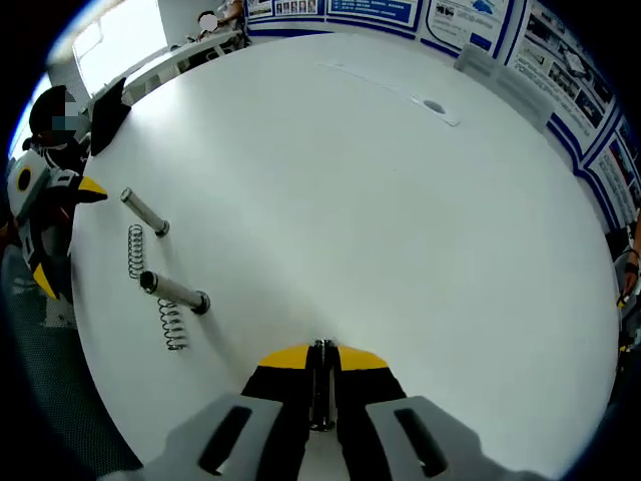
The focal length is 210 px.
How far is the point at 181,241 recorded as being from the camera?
147 mm

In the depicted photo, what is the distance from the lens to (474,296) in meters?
0.135

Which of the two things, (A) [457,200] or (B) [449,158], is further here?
(B) [449,158]

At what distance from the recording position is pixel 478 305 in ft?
0.434

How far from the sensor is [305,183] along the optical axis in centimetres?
17.2

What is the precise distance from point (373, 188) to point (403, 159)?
5.7cm

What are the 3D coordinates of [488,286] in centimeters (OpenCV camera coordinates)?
(14.0, 3.3, 13.9)

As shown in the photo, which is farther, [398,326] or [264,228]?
[264,228]

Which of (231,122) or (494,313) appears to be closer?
(494,313)

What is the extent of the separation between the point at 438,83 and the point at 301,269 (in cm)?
51.7

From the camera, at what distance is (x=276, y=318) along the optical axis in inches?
5.02

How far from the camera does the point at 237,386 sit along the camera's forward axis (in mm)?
107

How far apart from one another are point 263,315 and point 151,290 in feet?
0.238

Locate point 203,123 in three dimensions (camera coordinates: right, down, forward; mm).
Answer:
(-165, -169, 218)

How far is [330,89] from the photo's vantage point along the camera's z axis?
253 mm

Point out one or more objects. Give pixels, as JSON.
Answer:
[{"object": "thin pin", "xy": [321, 386]}]

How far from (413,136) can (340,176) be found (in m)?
0.120

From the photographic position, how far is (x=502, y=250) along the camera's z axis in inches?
6.04
